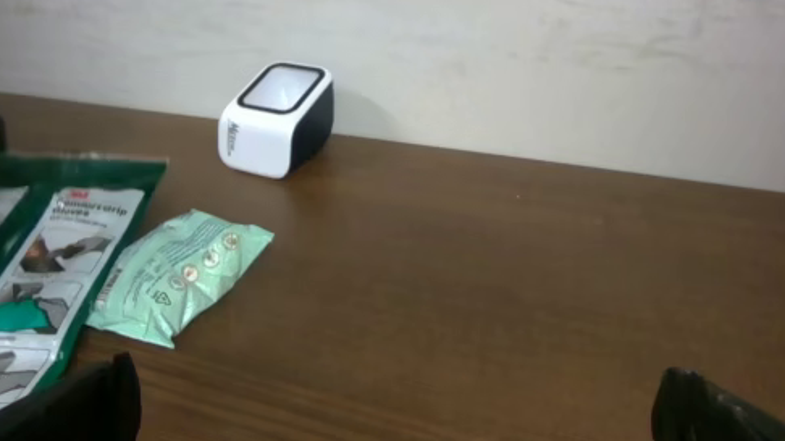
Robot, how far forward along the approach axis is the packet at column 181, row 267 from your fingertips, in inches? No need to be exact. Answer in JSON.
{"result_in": 9}
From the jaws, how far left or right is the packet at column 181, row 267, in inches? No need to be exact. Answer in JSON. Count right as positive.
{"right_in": -5}
